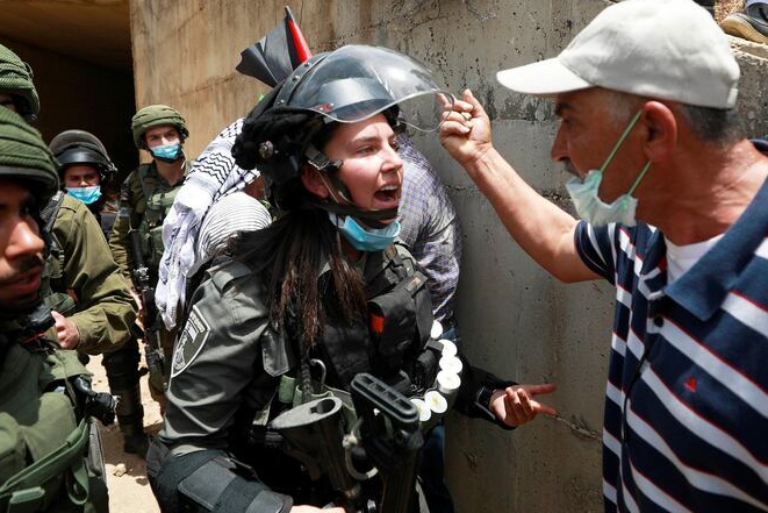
The white baseball cap at (640, 56) and the black riot helmet at (329, 107) sit about 0.407 m from each other.
The estimated depth of the white baseball cap from the camera is 0.784 m.
Weighing the blue surgical face mask at (596, 204) against the black riot helmet at (329, 107) for camera distance, the nearer is the blue surgical face mask.
From where the picture was taken, the spot at pixel (265, 379) is about 0.998 m away.
The z-distance from the camera to the spot at pixel (660, 6) is 0.792 m.
Measured in 3D, the distance from the blue surgical face mask at (596, 204) to the spot at pixel (638, 148) is 0.079 m.
When the spot at pixel (638, 148) and the spot at pixel (368, 218) are compared by distance to the camera, the closer is the spot at pixel (638, 148).
